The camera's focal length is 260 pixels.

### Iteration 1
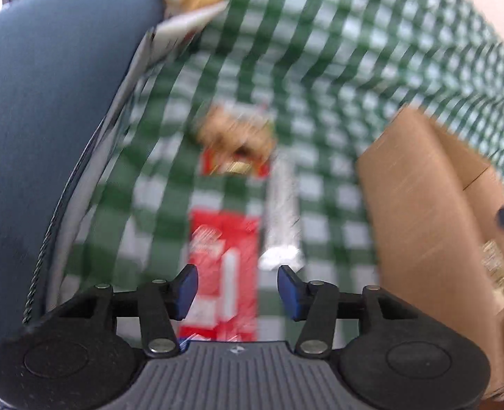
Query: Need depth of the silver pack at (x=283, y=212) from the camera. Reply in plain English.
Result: Seen from the camera, the silver pack at (x=283, y=212) lies at a depth of 264 mm.
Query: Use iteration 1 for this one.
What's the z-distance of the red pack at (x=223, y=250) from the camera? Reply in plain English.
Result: The depth at the red pack at (x=223, y=250) is 217 mm.

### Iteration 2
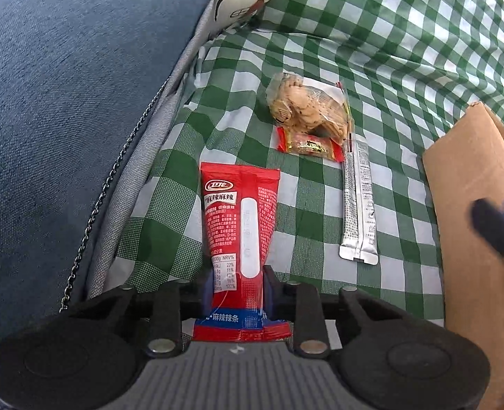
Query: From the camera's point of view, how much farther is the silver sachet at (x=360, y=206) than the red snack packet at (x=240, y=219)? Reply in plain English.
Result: The silver sachet at (x=360, y=206) is farther from the camera than the red snack packet at (x=240, y=219) by 65 mm.
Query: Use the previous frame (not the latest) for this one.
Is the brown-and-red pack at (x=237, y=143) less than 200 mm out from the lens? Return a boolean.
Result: False
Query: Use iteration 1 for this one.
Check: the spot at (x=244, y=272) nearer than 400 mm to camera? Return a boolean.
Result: True
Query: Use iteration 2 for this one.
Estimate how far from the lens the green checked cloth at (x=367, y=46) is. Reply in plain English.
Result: The picture puts the green checked cloth at (x=367, y=46) at a depth of 368 mm.
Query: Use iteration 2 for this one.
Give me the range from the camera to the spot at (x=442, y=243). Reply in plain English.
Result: As far as I can tell, the spot at (x=442, y=243) is 244 mm from the camera.
